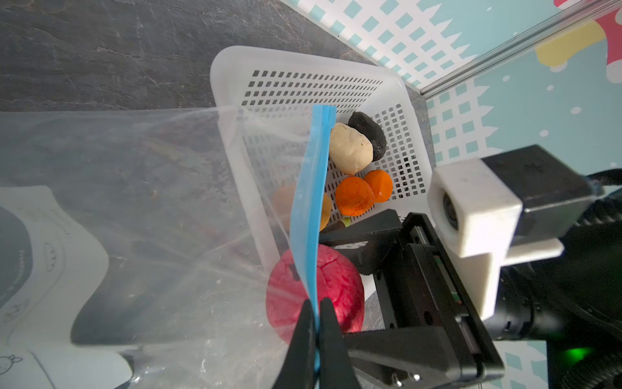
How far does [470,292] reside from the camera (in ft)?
0.425

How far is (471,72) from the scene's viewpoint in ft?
2.131

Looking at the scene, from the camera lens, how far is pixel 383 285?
184mm

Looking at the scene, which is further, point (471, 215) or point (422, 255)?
point (422, 255)

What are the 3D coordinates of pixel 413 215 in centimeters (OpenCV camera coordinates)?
(8.1, 2.1, 17.7)

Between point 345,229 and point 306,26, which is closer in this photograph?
point 345,229

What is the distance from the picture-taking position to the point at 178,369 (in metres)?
0.207

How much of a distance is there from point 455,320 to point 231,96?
21.8 cm

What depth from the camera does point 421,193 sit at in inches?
16.23

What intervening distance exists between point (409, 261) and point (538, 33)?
2.425ft

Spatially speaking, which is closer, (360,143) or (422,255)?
(422,255)

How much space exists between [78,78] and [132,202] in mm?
119

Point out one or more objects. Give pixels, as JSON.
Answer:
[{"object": "blue zipper", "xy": [311, 188]}]

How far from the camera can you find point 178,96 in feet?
0.841

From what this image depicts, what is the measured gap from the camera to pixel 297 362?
6.2 centimetres

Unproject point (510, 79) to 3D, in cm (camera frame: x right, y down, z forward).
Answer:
(53.6, -27.8, 59.5)

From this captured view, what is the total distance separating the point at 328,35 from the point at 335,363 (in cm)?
52.8

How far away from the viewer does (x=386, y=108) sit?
420 mm
